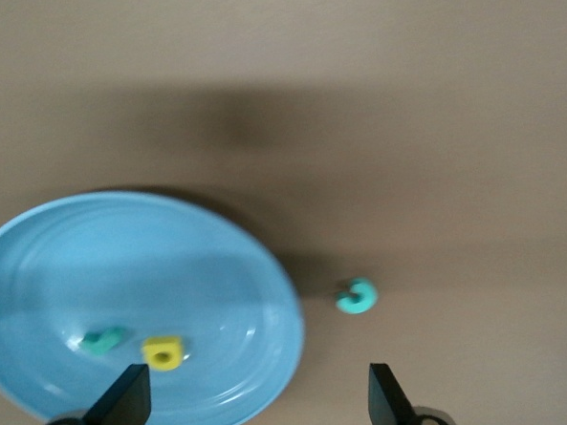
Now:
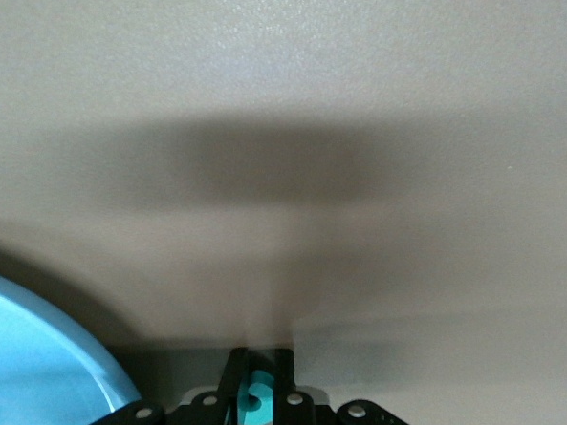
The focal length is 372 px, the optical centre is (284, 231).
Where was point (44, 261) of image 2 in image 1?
[238, 213]
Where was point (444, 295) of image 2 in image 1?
[472, 247]
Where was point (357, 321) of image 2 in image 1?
[419, 260]
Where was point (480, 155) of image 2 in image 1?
[507, 167]
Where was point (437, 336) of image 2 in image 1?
[463, 272]
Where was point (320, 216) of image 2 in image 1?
[413, 196]
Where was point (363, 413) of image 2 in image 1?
on the gripper
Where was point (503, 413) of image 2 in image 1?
[491, 321]
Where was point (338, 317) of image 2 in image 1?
[410, 257]
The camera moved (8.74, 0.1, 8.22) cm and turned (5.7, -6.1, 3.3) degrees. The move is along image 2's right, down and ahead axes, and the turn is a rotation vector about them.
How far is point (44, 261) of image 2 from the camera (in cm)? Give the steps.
Match in image 1: (238, 213)
Lens distortion: small
Corrected for the turn = (238, 213) rotated by (-5.7, 6.1, -3.3) degrees = (278, 252)
Disparity in x = 278 - 44 = 234 px
Pixels from centre = 278 - 284 = -6 px
Depth = (focal length · move right - pixels from centre · move ahead) / disparity = (372 · 8.74 - (-6) · 8.22) / 234 = (3251.28 - (-49.32)) / 234 = 3300.6 / 234 = 14.1 cm
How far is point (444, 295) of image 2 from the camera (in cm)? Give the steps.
Match in image 1: (472, 247)
Lens distortion: small
Corrected for the turn = (472, 247) rotated by (-5.7, 6.1, -3.3) degrees = (528, 274)
Disparity in x = 528 - 444 = 84 px
Pixels from centre = 528 - 284 = 244 px
Depth = (focal length · move right - pixels from centre · move ahead) / disparity = (372 · 8.74 - 244 · 8.22) / 84 = (3251.28 - 2005.68) / 84 = 1245.6 / 84 = 14.8 cm
